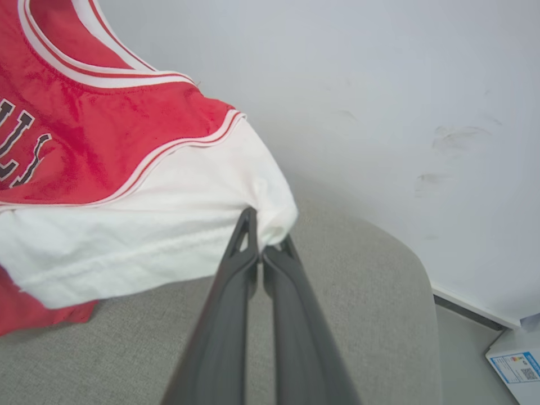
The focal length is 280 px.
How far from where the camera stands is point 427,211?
0.61m

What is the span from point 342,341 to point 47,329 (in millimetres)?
300

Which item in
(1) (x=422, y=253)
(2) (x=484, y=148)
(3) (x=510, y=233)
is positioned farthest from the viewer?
(1) (x=422, y=253)

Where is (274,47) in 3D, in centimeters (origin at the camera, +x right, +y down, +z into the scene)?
(0.8, -26.6, 46.5)

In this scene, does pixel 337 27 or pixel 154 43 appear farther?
pixel 154 43

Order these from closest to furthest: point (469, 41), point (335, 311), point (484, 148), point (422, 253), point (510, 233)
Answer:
point (335, 311), point (469, 41), point (484, 148), point (510, 233), point (422, 253)

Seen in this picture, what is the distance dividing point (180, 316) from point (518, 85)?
0.56 metres

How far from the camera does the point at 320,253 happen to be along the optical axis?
0.38m

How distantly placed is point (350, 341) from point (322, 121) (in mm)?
383

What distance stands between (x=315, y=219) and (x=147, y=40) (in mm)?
475

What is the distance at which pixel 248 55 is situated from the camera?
48.7 centimetres

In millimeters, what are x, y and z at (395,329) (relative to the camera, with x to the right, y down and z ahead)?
(159, 161, 352)

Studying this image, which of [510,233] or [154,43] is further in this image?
[510,233]

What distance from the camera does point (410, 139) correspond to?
50.8 cm

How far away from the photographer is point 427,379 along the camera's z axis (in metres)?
0.33

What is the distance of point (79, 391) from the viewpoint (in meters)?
0.22

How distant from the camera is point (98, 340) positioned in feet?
0.79

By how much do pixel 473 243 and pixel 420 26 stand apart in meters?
0.49

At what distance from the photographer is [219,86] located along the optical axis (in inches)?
21.43

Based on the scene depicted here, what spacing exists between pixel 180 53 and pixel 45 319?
49.2 centimetres

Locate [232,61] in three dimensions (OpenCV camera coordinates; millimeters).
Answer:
(-70, -263, 501)

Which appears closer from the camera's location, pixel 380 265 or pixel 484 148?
pixel 380 265

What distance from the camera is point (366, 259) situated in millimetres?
404
